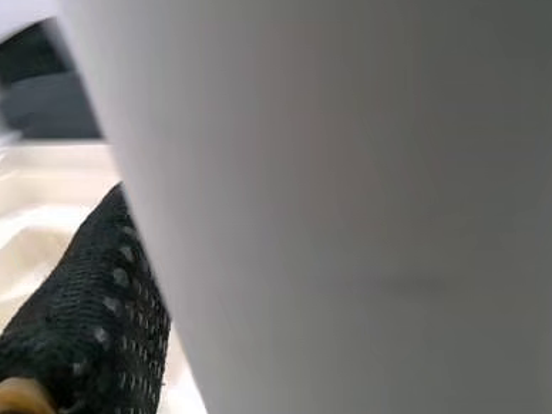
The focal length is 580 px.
**Question:** How far from the camera would you say point (501, 258) is, in millimeters? Answer in JSON.
**Answer:** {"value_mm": 53}

**Question:** Quick sanity check: point (354, 345) more than 70 millimetres out from the camera? Answer in JSON.
**Answer:** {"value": false}

**Question:** Give the depth of point (100, 285) relative to the camera. In millimeters, please. Answer in JSON.
**Answer:** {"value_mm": 66}

**Question:** Let me know whether point (88, 309) is farther from the camera than 31 millimetres. Answer in JSON.
**Answer:** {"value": true}

**Question:** how far is point (275, 332) from point (529, 46) in real life
In millimeters, please. Answer in JSON.
**Answer:** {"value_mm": 37}

**Question:** Find the distance between point (529, 46) and the camera. In millimeters, please. Answer in JSON.
**Answer:** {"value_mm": 44}

**Question:** Compute the depth of point (275, 332) in camera coordinates. In millimeters, please. Answer in JSON.
**Answer:** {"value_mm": 61}

